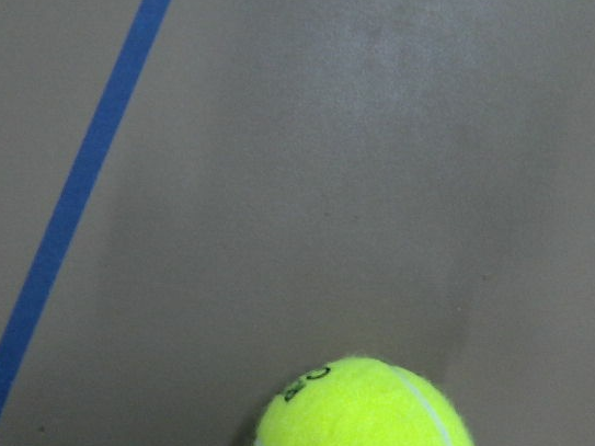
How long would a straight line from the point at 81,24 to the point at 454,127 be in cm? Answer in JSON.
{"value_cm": 14.9}
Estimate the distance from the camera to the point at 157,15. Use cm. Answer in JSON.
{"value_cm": 19.2}
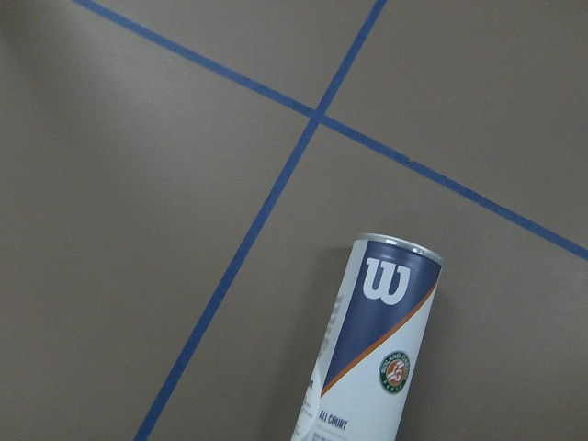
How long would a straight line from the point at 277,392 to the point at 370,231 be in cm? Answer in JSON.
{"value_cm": 16.9}
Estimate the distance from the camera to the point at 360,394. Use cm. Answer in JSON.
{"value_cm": 31.8}
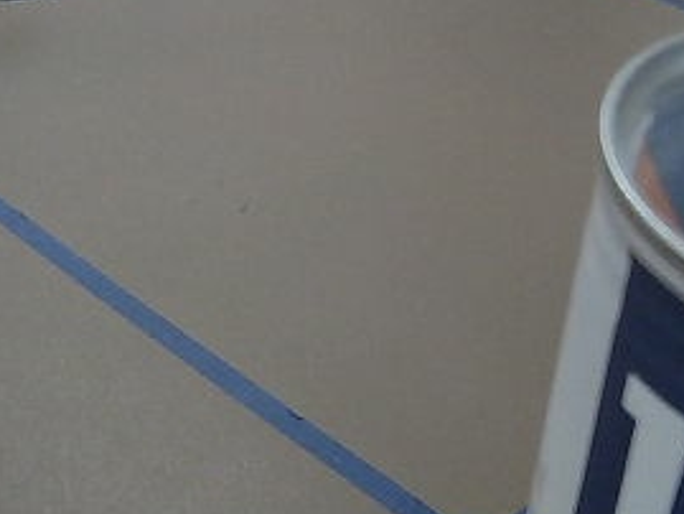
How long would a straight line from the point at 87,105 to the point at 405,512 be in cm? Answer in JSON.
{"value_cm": 27.5}
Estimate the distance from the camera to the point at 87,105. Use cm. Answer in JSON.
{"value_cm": 55.1}
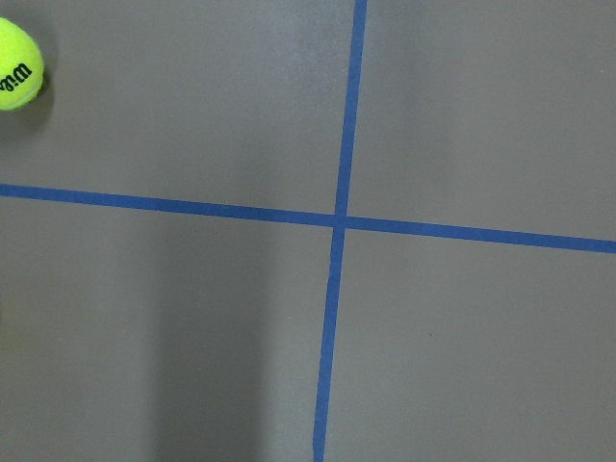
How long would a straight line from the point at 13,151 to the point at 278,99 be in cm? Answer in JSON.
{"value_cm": 22.3}
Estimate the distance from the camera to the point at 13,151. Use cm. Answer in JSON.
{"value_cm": 36.6}
